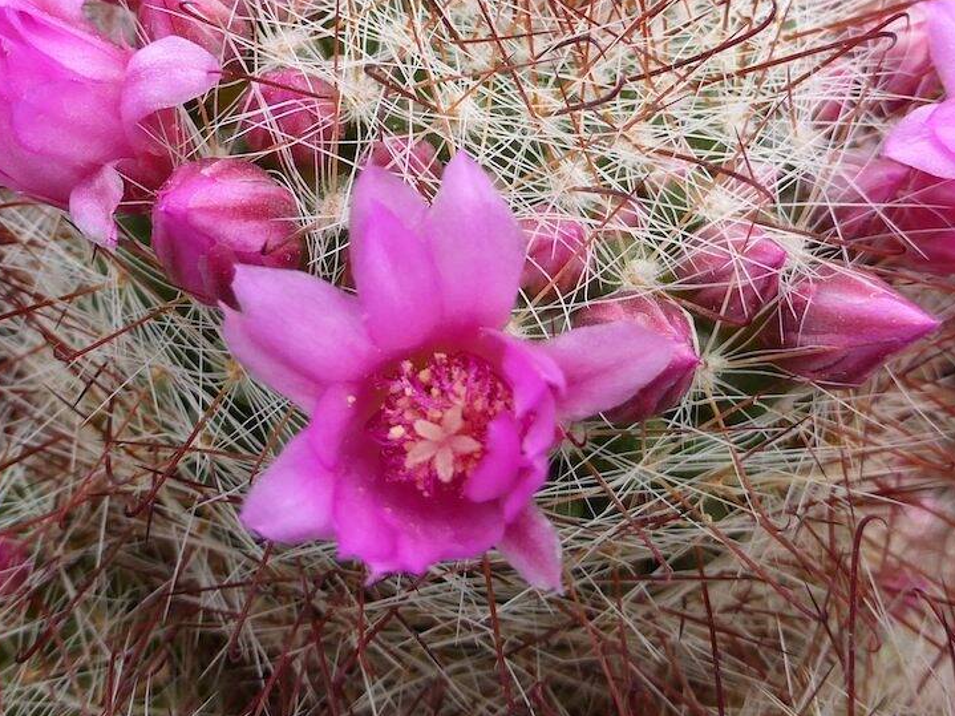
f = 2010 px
the pink flower at (x=424, y=387) width - 0.7 inches
depth to the pink flower at (x=424, y=387) - 3.6 inches
